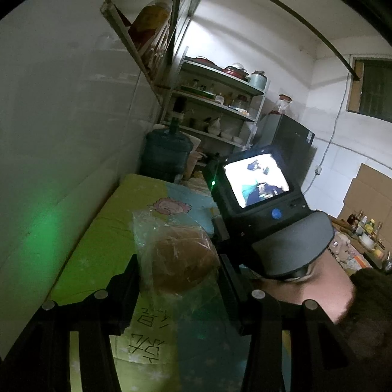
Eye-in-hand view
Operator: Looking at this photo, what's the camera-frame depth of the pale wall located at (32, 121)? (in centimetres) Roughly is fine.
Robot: Roughly 7 centimetres.
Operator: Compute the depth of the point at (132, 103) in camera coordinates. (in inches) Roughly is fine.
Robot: Roughly 14 inches.
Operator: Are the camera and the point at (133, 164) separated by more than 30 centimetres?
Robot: Yes.
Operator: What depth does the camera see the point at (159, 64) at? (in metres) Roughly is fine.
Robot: Roughly 0.48 metres.
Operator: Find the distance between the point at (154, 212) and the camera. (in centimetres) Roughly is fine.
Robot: Roughly 33 centimetres.
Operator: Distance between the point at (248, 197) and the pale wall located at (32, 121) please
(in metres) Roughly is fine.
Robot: Roughly 0.18 metres.
